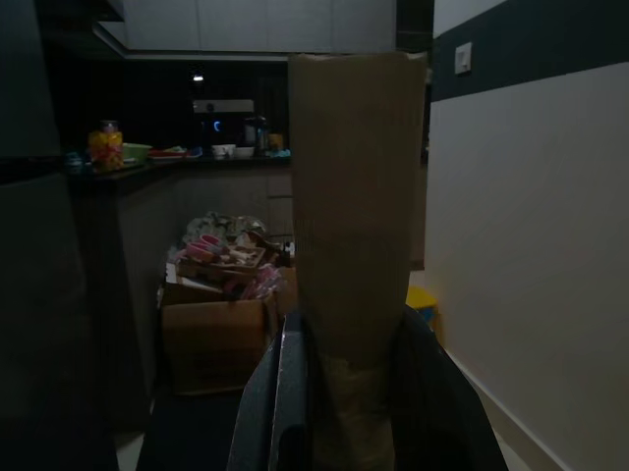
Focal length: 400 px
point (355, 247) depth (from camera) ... 7.5 centimetres
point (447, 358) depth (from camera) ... 8.3 centimetres
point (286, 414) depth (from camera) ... 6.7 centimetres
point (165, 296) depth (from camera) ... 122.2 centimetres
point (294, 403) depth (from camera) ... 6.9 centimetres
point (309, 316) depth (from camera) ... 8.5 centimetres
